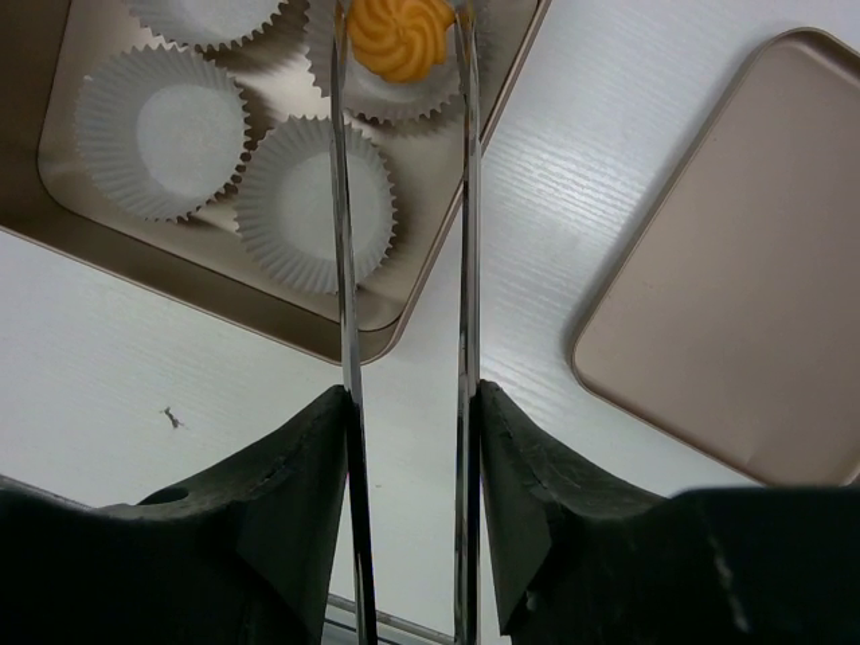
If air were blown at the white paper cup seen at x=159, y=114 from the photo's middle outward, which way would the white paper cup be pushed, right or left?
left
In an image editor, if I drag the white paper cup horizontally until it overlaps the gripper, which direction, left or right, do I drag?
right
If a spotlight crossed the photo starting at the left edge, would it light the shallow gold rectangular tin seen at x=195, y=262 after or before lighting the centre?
before
